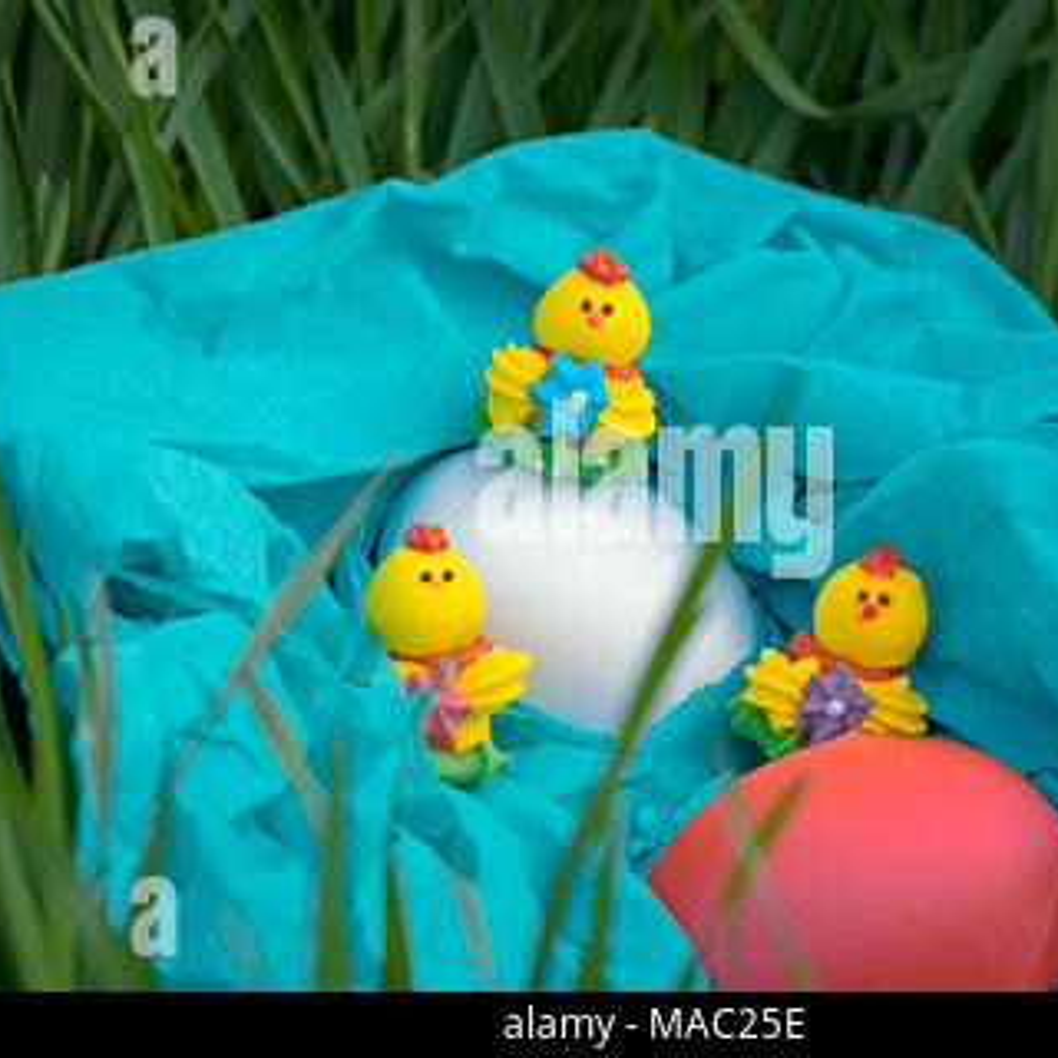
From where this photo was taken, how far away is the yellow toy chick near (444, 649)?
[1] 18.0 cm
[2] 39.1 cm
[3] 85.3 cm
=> 2
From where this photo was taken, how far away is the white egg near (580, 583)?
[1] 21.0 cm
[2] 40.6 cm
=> 2
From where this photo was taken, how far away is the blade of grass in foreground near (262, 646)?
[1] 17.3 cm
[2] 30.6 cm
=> 2
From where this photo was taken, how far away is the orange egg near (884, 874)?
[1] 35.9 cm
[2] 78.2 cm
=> 1
